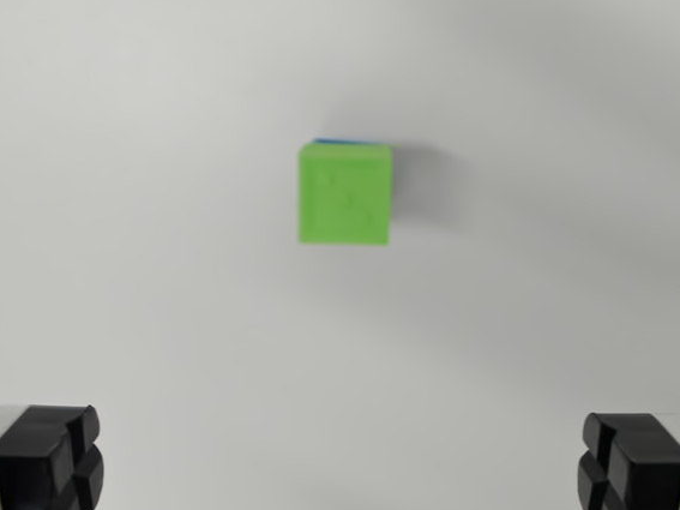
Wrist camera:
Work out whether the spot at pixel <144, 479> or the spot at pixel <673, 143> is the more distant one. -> the spot at pixel <144, 479>
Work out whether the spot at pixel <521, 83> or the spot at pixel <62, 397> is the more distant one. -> the spot at pixel <62, 397>
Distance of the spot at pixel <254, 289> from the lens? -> 48cm
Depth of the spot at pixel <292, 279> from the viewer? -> 48cm
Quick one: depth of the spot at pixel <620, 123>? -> 44cm
